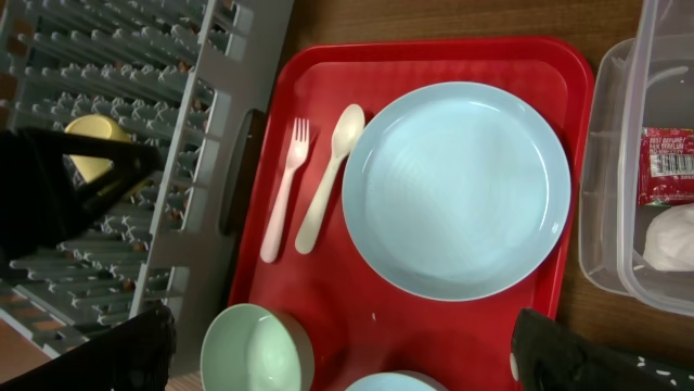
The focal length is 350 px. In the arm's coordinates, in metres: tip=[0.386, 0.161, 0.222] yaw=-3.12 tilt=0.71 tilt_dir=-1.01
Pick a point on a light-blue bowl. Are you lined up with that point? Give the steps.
Light-blue bowl: at (457, 186)
Going straight down, the gripper lands at: (451, 277)
Error right in the picture ≈ 0.008 m
Error up in the picture ≈ 0.077 m
Picture right, in the arm's axes = (cos(yaw), sin(yaw)) = (cos(-3.12), sin(-3.12)) = (-1.000, -0.022)
Picture up, in the arm's axes = (-sin(yaw), cos(yaw)) = (0.022, -1.000)
Move = error right × picture right + error up × picture up = 0.008 × (-1.000, -0.022) + 0.077 × (0.022, -1.000) = (-0.006, -0.077) m
Goal = tip + move = (0.386, 0.161) + (-0.006, -0.077) = (0.380, 0.084) m
Length of the move = √((-0.006)² + (-0.077)²) = 0.077 m
Lined up (within 0.02 m)? 0.077 ≥ 0.02, so no
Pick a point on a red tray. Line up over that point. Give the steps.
Red tray: at (380, 330)
Going straight down, the gripper lands at: (451, 277)
Error right in the picture ≈ -0.066 m
Error up in the picture ≈ -0.050 m
Picture right, in the arm's axes = (cos(yaw), sin(yaw)) = (cos(-3.12), sin(-3.12)) = (-1.000, -0.022)
Picture up, in the arm's axes = (-sin(yaw), cos(yaw)) = (0.022, -1.000)
Move = error right × picture right + error up × picture up = -0.066 × (-1.000, -0.022) + (-0.050) × (0.022, -1.000) = (0.065, 0.051) m
Goal = tip + move = (0.386, 0.161) + (0.065, 0.051) = (0.451, 0.212) m
Length of the move = √(0.065² + 0.051²) = 0.083 m
Lined up already (within 0.02 m)? 0.083 ≥ 0.02, so no
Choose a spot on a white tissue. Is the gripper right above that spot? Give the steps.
White tissue: at (668, 253)
Going straight down, the gripper lands at: (451, 277)
Error right in the picture ≈ 0.136 m
Error up in the picture ≈ 0.021 m
Picture right, in the arm's axes = (cos(yaw), sin(yaw)) = (cos(-3.12), sin(-3.12)) = (-1.000, -0.022)
Picture up, in the arm's axes = (-sin(yaw), cos(yaw)) = (0.022, -1.000)
Move = error right × picture right + error up × picture up = 0.136 × (-1.000, -0.022) + 0.021 × (0.022, -1.000) = (-0.136, -0.024) m
Goal = tip + move = (0.386, 0.161) + (-0.136, -0.024) = (0.250, 0.137) m
Length of the move = √((-0.136)² + (-0.024)²) = 0.138 m
Lined up (within 0.02 m)? 0.138 ≥ 0.02, so no
